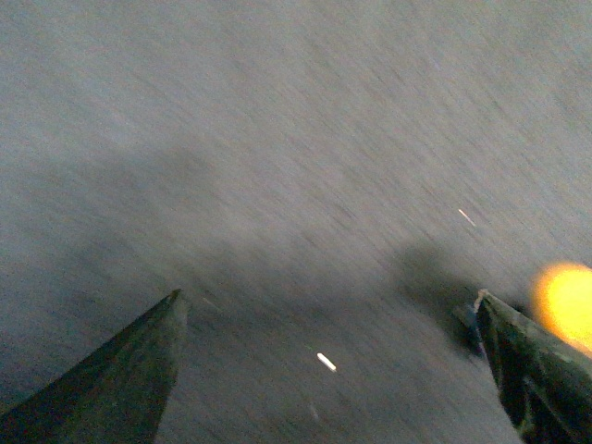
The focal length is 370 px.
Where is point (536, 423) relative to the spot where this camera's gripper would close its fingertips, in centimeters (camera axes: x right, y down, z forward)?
(4.2, 2.0, -2.4)

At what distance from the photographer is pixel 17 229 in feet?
0.807

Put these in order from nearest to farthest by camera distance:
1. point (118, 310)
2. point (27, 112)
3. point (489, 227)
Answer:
point (118, 310) → point (489, 227) → point (27, 112)

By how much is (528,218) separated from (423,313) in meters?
0.108

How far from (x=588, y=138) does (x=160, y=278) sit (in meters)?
0.340

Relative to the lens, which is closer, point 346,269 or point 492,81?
point 346,269

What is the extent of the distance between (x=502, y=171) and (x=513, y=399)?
0.232 m

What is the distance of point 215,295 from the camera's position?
0.225 metres

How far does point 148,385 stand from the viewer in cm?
8.1

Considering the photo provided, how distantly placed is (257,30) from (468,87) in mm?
206

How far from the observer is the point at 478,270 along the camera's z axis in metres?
0.234

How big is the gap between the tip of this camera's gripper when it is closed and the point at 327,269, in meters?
0.132

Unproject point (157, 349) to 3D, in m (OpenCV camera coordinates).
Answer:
(-0.031, 0.028, 0.083)

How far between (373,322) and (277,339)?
0.057 metres

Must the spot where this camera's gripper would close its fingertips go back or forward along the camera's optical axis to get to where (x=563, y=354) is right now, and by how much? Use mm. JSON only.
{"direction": "back", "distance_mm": 28}

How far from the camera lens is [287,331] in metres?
0.214

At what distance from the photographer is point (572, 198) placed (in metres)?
0.262

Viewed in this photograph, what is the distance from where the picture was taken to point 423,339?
0.211 metres

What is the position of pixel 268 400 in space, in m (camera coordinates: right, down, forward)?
(-0.014, 0.092, 0.195)

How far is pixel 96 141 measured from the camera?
0.934 ft

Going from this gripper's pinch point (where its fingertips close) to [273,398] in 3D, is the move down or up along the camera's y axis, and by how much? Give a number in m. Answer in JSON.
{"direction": "down", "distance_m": 0.069}

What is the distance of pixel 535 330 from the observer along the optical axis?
0.081m

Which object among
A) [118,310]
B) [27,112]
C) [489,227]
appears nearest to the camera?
[118,310]

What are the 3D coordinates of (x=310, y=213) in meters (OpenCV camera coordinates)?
(0.010, -0.010, 0.254)

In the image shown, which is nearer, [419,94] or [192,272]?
[192,272]

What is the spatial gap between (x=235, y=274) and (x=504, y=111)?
0.848ft

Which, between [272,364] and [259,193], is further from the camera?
[259,193]
